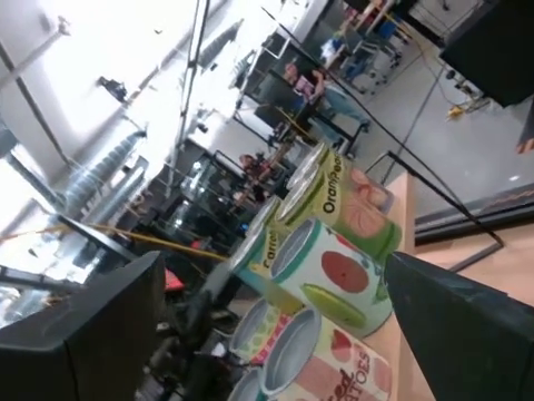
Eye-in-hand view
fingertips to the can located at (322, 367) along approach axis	7 cm
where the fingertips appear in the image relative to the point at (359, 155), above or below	below
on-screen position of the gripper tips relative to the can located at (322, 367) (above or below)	above
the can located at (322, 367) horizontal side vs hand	right
